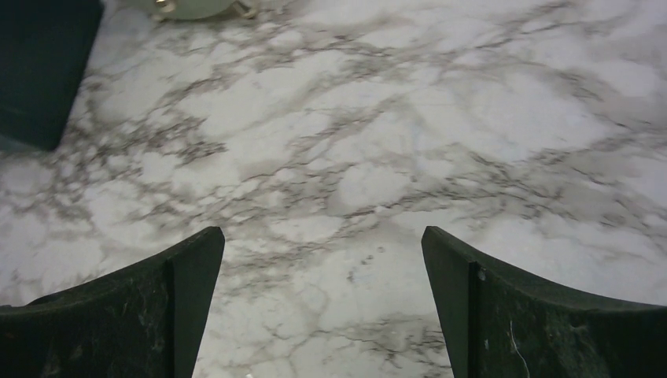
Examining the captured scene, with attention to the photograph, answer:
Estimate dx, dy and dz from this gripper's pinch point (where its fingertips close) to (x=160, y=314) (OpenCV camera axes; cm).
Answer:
(-4.3, 1.7, -5.4)

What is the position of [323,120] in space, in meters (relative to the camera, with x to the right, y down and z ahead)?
(-0.013, -0.074, 0.357)

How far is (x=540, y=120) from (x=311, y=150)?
0.21 m

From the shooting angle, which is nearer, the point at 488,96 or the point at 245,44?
the point at 488,96

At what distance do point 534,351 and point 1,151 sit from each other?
72.4cm

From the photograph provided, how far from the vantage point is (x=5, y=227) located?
472 mm

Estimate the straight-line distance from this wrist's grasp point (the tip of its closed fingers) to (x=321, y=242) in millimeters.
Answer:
176

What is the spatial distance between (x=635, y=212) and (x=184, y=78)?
1.597 feet

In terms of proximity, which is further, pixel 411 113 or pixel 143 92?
pixel 143 92

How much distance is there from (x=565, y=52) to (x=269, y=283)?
1.118ft

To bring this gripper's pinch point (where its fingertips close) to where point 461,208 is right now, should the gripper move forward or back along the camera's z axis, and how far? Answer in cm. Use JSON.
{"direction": "forward", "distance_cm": 14.2}

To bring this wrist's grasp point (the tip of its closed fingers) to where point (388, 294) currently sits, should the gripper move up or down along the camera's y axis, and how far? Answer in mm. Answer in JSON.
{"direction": "down", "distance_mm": 70}

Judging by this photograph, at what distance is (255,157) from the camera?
1.217ft

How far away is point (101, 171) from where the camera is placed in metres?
0.44

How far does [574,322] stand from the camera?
56 millimetres

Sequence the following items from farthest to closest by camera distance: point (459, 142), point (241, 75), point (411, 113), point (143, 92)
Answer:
point (143, 92)
point (241, 75)
point (411, 113)
point (459, 142)

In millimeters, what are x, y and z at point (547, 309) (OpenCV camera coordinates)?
(40, 22, 63)

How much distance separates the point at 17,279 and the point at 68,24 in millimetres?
355

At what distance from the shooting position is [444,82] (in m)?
0.33

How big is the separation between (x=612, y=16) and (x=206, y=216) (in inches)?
16.86

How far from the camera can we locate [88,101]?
488 millimetres

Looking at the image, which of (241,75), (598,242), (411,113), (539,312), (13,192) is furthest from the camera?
(13,192)

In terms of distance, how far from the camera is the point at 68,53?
18.90 inches

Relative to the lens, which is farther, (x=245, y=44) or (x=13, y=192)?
(x=13, y=192)

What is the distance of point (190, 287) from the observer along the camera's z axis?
116mm

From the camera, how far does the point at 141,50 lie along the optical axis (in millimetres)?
480

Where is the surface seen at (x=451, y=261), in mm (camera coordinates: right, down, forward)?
(39, 23, 114)
